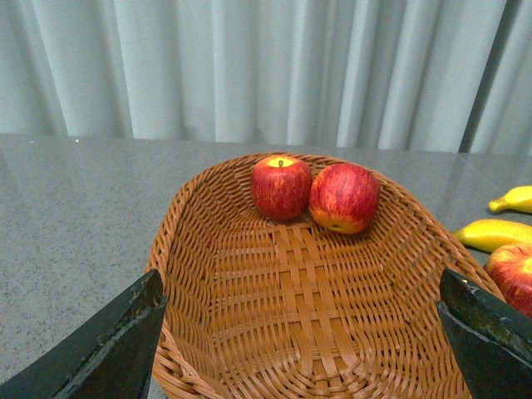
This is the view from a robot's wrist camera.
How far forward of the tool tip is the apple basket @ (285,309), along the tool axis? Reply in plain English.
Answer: Roughly 110 millimeters.
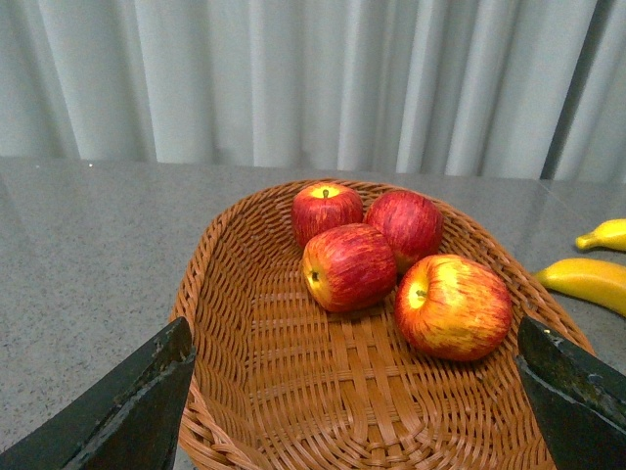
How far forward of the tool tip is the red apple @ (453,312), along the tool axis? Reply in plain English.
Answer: Roughly 101 millimeters.
